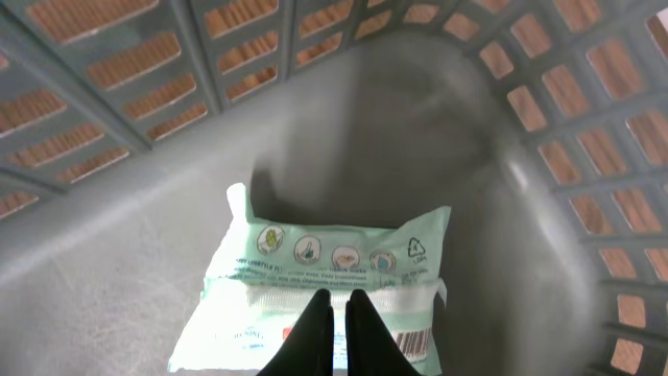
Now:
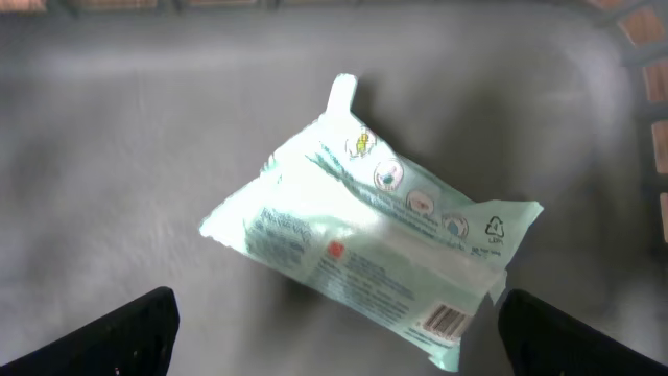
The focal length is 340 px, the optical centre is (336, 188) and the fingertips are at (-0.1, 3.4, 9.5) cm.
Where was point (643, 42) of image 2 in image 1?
[469, 36]
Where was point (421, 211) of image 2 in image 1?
[348, 265]
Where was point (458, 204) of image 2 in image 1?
[380, 238]
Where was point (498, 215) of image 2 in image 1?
[414, 236]
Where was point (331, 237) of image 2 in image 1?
[281, 326]
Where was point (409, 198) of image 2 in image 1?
[334, 259]
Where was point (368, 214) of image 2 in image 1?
[303, 295]
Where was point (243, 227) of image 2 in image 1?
[204, 352]
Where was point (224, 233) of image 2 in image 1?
[192, 362]
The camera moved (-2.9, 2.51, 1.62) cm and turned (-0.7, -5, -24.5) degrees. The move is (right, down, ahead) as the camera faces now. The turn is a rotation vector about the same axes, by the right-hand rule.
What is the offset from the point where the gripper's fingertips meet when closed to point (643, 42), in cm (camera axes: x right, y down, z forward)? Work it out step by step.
In image 1: (469, 36)
Lens distortion: small
Corrected for the turn = (469, 36) rotated by (0.7, 5, 24.5) degrees = (560, 103)
Disparity in x = 560 - 643 = -83 px
Pixels from centre = 560 - 336 = 224 px
Depth = (focal length · move right - pixels from centre · move ahead) / disparity = (340 · (-2.9) - 224 · 1.62) / (-83) = (-986 - 362.88) / (-83) = -1348.88 / (-83) = 16.3 cm
Right of the camera ≈ 14.9 cm
Down from the camera ≈ -7.1 cm
Offset = (right, down, depth) - fingertips = (14.9, -7.1, 16.3) - (-0.1, 3.4, 9.5) = (15.0, -10.5, 6.8) cm
Is that point where the fingertips would close? no
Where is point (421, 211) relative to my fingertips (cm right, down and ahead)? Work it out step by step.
In image 1: (348, 265)
Lens distortion: small
Corrected for the turn = (348, 265) rotated by (0.7, 5, 24.5) degrees = (345, 265)
Disparity in x = 345 - 421 = -76 px
Pixels from centre = 345 - 336 = 9 px
Depth = (focal length · move right - pixels from centre · move ahead) / disparity = (340 · (-2.9) - 9 · 1.62) / (-76) = (-986 - 14.58) / (-76) = -1000.58 / (-76) = 13.2 cm
Right of the camera = (x - centre x) · depth / focal length = (421 - 336) · 13.2 / 340 = 3.3 cm
Down from the camera = (y - centre y) · depth / focal length = (211 - 188) · 13.2 / 340 = 0.9 cm
Offset = (right, down, depth) - fingertips = (3.3, 0.9, 13.2) - (-0.1, 3.4, 9.5) = (3.4, -2.5, 3.7) cm
Is that point where the fingertips would close? no
